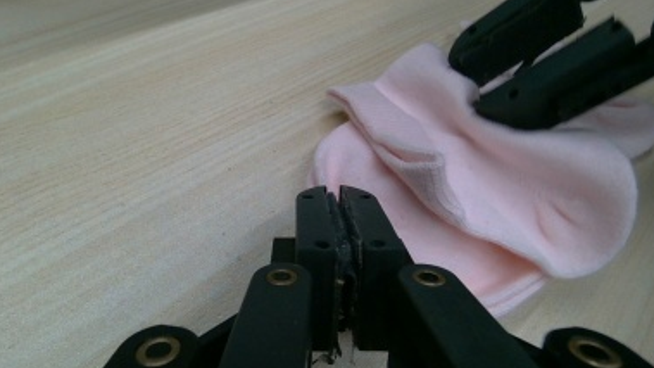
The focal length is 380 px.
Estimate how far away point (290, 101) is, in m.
0.15
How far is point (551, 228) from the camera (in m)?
0.11
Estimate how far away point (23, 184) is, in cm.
11.0
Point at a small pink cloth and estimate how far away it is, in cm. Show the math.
Pixel: (506, 201)
Edges: (322, 141), (632, 225)
Size in pixels = √((632 − 322)² + (225 − 141)²) = 321 px
Real size ≈ 9.1 cm
Depth = focal length × real size / size in pixels = 380 × 9.1 / 321 = 10.8 cm
